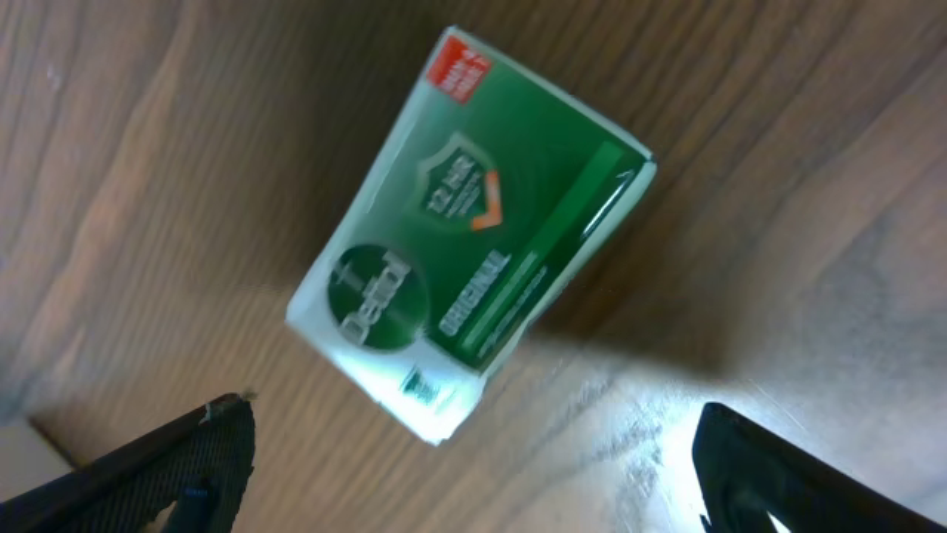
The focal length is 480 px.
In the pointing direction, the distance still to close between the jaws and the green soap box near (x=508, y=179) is 3 centimeters.
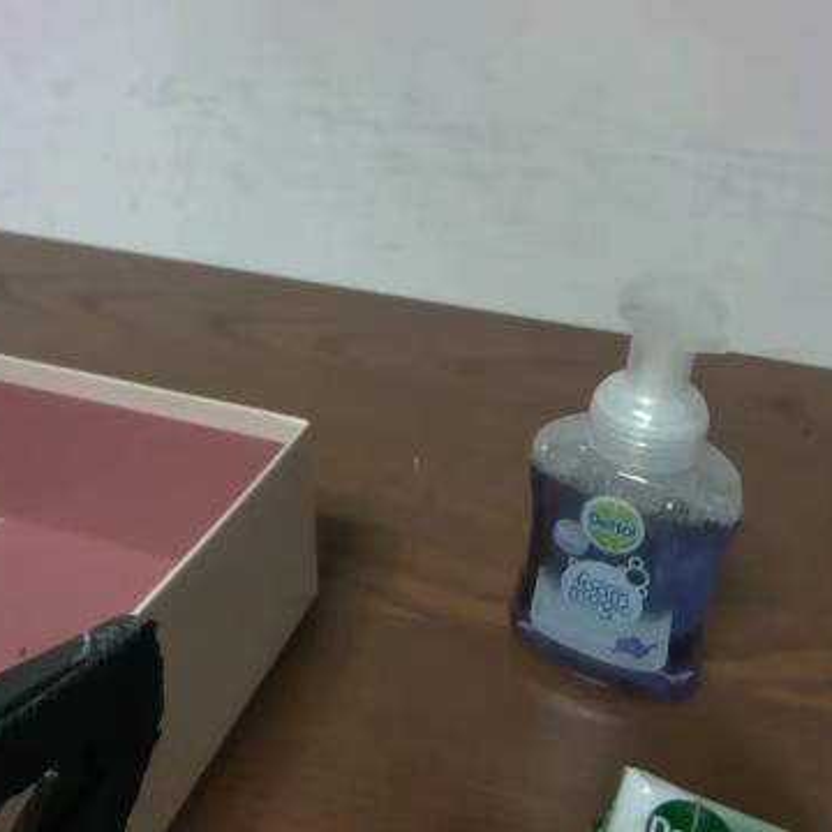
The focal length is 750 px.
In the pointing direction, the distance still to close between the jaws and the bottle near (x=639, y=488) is 15 centimeters.
